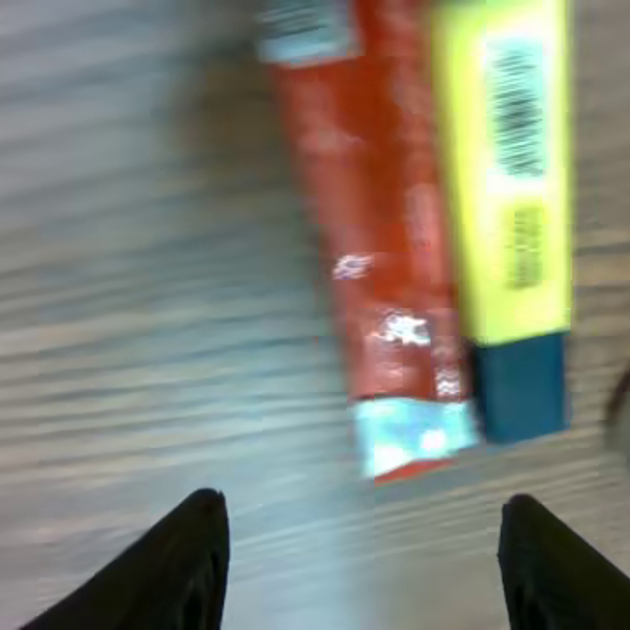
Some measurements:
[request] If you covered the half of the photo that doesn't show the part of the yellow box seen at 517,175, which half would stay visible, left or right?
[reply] Right
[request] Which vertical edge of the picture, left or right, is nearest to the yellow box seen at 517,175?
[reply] Right
